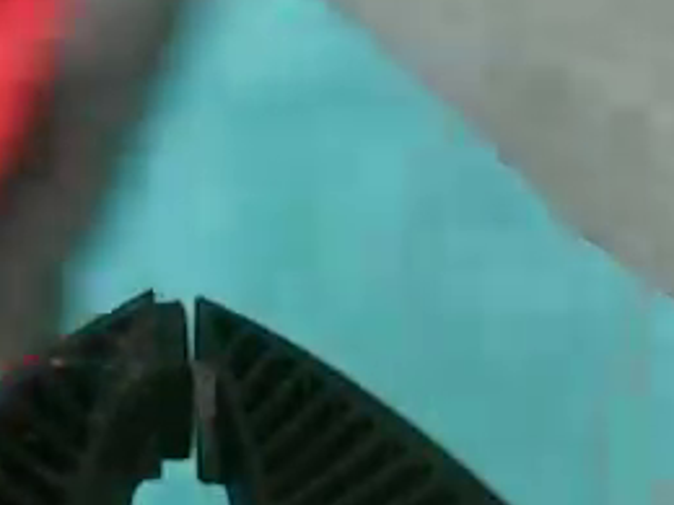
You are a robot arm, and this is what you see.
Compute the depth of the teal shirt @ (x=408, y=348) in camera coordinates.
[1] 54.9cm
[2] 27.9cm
[2] 27.9cm
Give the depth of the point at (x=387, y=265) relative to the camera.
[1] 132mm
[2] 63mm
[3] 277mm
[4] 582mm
[3] 277mm
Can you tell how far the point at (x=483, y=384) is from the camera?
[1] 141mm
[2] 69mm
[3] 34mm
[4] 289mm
[4] 289mm
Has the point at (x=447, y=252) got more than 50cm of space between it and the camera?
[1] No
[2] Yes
[1] No
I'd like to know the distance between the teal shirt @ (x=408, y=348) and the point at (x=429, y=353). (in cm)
0.6cm.
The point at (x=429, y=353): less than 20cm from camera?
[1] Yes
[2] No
[2] No
